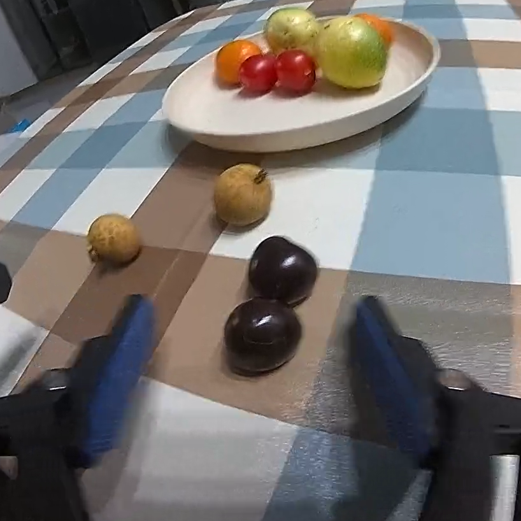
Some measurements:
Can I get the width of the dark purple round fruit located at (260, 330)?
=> roughly 25 millimeters
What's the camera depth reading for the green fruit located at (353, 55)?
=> 226 millimeters.
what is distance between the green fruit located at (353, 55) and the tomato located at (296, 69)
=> 44 millimeters or so.
